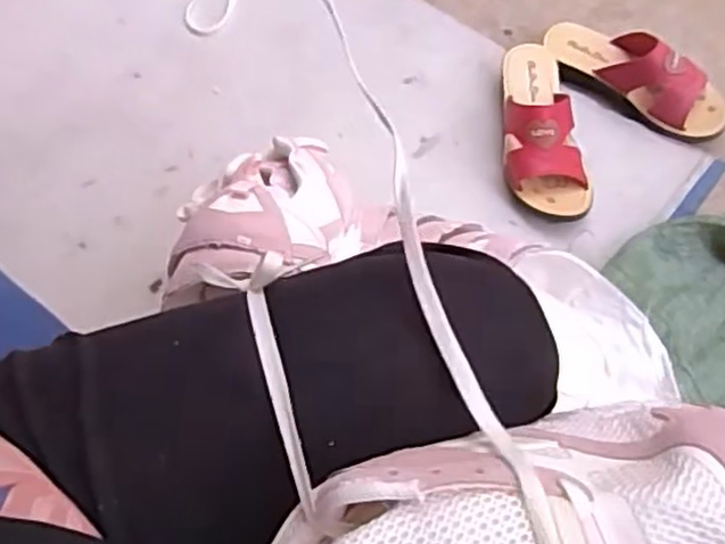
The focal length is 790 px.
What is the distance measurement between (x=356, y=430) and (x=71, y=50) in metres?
0.890

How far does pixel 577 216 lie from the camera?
848mm

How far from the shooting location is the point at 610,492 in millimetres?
301

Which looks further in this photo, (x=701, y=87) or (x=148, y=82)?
(x=148, y=82)

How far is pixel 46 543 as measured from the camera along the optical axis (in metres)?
0.301

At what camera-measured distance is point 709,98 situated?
89.5cm

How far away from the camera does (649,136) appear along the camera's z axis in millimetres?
907

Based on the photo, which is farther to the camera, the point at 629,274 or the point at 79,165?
the point at 79,165

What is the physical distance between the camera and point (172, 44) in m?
1.033

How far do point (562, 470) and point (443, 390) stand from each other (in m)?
0.059

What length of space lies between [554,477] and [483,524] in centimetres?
3.7

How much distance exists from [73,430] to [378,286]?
15.3 cm

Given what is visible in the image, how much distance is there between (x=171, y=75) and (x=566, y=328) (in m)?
0.605

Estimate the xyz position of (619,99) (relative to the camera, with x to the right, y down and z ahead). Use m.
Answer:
(0.303, -0.203, 0.916)

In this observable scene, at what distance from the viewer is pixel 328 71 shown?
98.4cm

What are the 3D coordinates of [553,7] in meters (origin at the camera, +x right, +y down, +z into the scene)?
(0.250, -0.344, 1.015)

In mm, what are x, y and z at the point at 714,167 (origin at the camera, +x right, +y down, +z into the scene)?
(398, -117, 879)

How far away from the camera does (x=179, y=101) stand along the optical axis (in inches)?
39.21

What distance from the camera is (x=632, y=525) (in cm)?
29.1

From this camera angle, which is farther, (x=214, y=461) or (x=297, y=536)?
(x=214, y=461)

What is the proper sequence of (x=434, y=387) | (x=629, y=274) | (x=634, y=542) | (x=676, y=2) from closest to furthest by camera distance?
1. (x=634, y=542)
2. (x=434, y=387)
3. (x=629, y=274)
4. (x=676, y=2)

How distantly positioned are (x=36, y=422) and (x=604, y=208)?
26.19 inches

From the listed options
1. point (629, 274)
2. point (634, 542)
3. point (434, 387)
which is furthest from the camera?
point (629, 274)
